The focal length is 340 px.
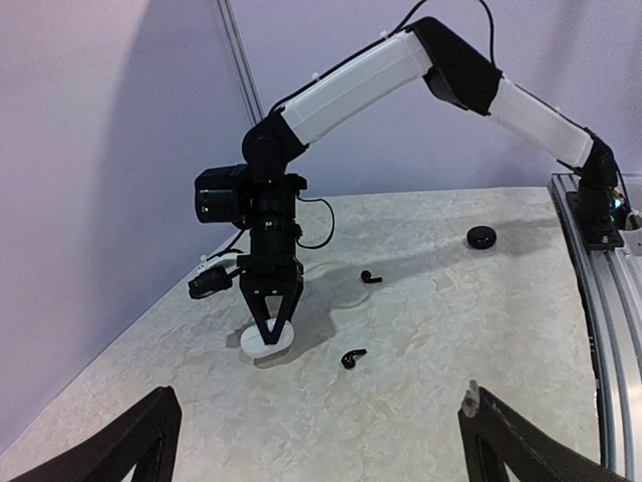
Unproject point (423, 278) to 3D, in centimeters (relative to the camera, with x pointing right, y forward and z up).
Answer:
(15.1, 47.3, -6.1)

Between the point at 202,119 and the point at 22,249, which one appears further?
the point at 202,119

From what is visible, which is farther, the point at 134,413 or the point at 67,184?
the point at 67,184

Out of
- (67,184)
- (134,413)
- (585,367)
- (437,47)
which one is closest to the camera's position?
(134,413)

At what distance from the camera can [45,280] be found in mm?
438

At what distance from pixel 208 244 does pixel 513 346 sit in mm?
657

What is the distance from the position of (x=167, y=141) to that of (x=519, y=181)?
0.79 meters

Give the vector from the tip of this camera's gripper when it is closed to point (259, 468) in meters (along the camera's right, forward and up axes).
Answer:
(-0.058, 0.182, -0.172)

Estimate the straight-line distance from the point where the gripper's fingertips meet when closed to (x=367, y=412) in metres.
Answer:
0.25

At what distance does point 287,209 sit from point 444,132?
0.48 metres

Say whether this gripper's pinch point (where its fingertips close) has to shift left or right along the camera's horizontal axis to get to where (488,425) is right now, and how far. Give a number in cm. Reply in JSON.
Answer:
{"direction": "right", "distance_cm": 4.8}

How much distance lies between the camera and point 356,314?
446 mm

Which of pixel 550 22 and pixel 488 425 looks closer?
pixel 488 425

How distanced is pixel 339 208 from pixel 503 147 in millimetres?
402

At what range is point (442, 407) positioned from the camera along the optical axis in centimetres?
28.6

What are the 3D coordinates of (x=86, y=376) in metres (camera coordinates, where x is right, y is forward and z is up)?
(-0.389, 0.450, -0.235)

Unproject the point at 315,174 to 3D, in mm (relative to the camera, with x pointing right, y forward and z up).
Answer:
(-8, 936, 171)

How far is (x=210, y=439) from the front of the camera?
0.32 m

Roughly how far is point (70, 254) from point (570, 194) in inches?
36.27

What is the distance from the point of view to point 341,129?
2.714ft

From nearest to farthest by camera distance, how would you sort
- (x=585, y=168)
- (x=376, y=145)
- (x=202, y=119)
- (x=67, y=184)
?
1. (x=585, y=168)
2. (x=67, y=184)
3. (x=202, y=119)
4. (x=376, y=145)

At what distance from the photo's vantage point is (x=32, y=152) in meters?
0.41

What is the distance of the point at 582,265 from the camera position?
38.6cm

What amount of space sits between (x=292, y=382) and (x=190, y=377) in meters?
0.15

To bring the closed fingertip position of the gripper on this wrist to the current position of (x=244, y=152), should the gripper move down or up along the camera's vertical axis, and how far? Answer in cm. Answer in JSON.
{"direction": "up", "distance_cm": 14.8}

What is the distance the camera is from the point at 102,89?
1.701ft

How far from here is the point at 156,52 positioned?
0.62m
